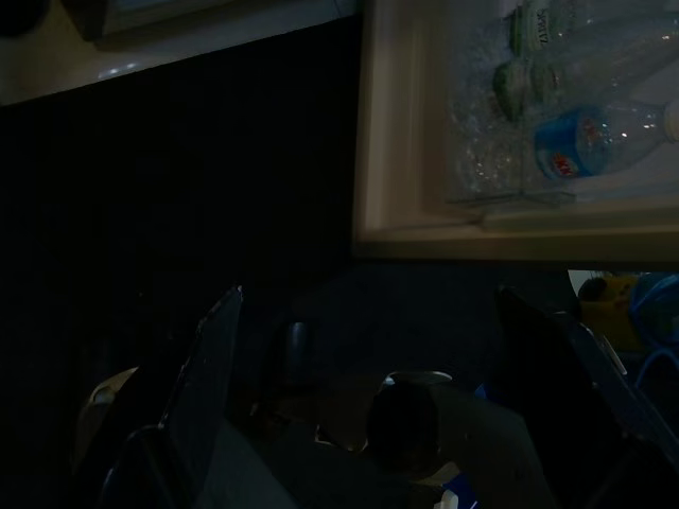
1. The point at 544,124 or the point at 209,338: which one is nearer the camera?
The point at 209,338
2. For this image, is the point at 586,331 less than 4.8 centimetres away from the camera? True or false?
False
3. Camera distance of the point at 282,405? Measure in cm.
63.8 centimetres
